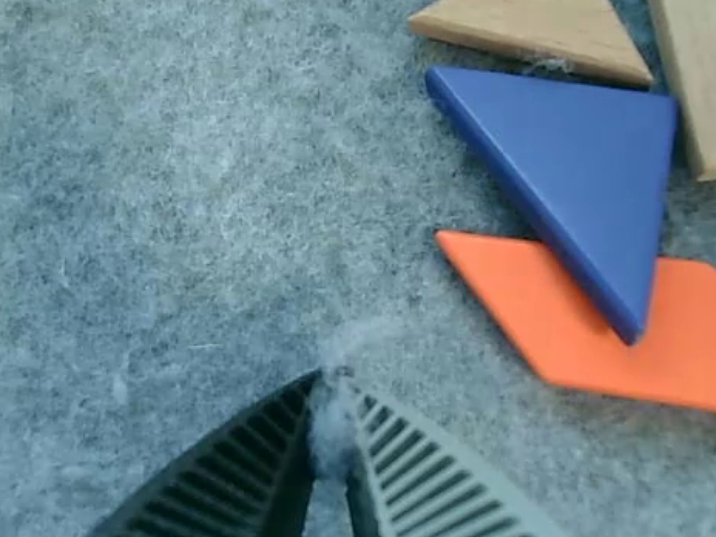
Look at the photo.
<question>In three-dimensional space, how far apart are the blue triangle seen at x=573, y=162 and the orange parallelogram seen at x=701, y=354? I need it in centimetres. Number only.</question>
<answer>3.9</answer>
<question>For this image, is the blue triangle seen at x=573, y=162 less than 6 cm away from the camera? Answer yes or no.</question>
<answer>no</answer>
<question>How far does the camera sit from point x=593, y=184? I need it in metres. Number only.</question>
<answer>0.122</answer>
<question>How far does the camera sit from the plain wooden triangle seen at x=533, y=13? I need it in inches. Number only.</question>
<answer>5.2</answer>
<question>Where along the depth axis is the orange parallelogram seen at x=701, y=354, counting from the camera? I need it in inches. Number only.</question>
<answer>4.6</answer>
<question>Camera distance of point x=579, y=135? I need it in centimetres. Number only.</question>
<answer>12.5</answer>
